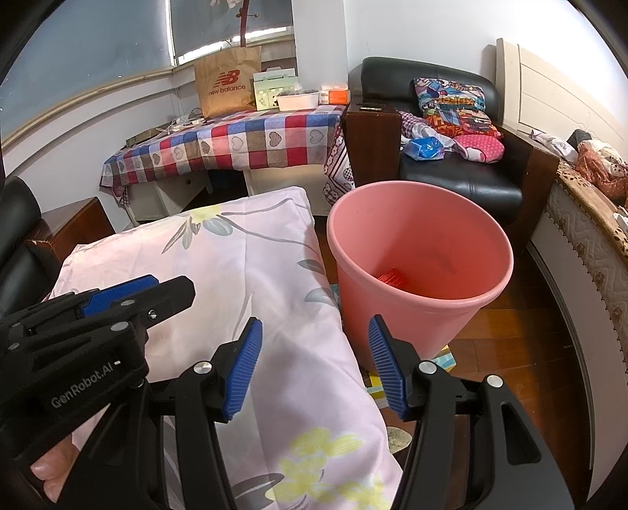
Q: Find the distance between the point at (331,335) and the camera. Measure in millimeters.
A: 196 millimeters
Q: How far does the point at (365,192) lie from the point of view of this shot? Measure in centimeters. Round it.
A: 32 centimeters
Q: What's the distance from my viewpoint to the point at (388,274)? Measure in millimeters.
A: 412 millimeters
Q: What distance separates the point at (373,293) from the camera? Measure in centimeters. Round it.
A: 21 centimeters
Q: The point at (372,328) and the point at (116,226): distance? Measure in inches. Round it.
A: 65 inches
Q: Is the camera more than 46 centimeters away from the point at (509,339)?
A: yes
